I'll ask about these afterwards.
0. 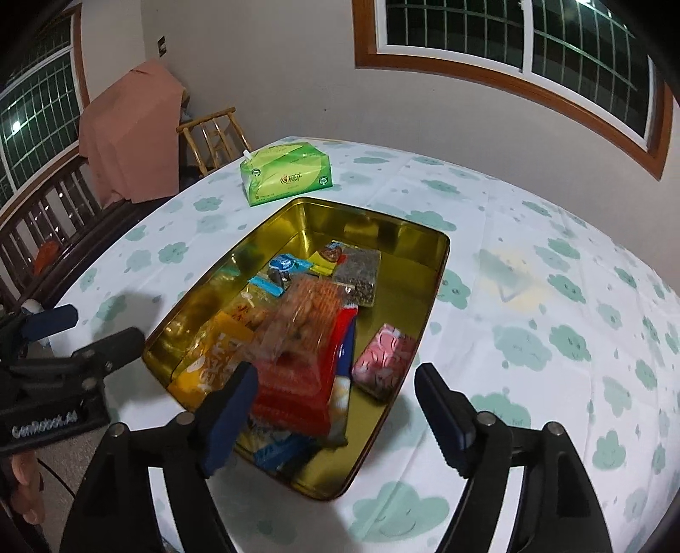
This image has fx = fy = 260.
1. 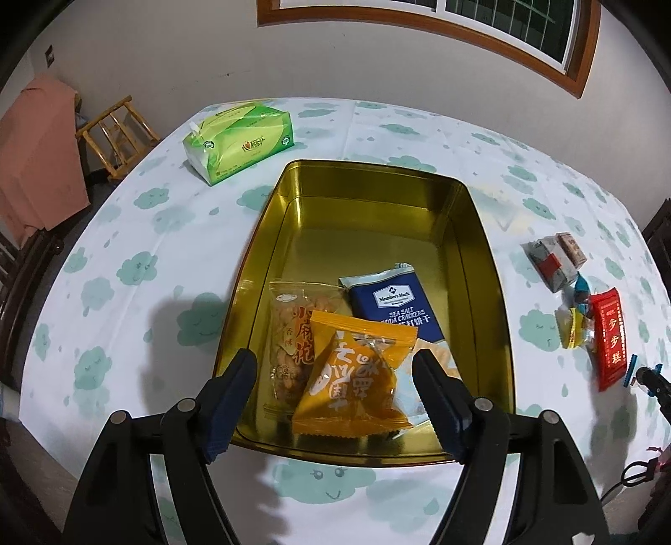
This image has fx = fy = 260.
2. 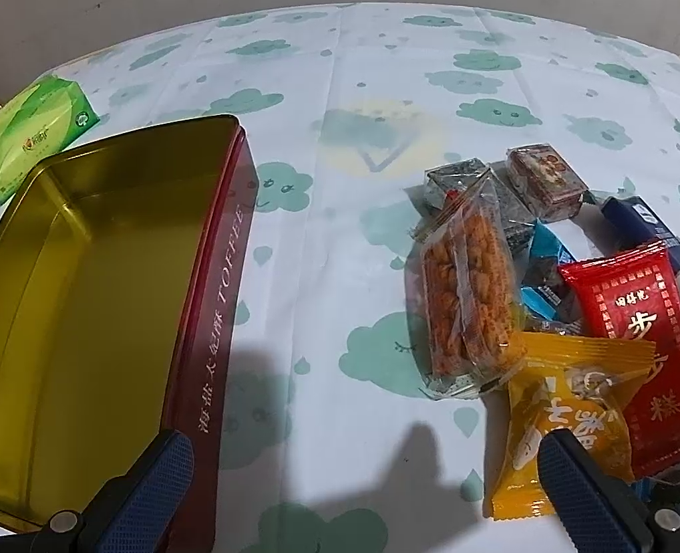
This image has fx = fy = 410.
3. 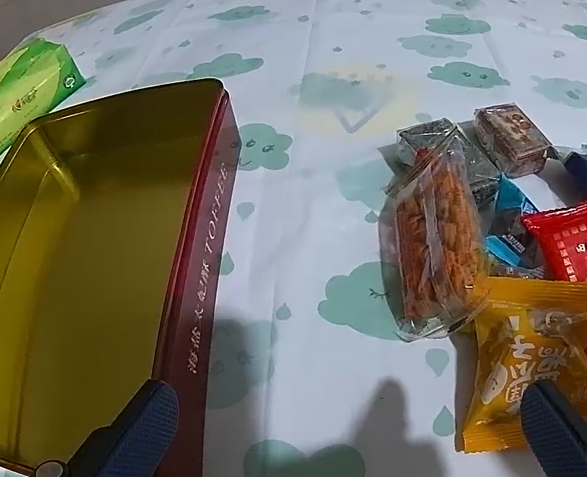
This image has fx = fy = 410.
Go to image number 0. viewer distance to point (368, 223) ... 26.2 centimetres
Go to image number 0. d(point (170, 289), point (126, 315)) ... 7.0 centimetres
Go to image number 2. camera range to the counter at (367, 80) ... 32.7 centimetres
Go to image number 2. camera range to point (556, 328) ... 16.0 centimetres
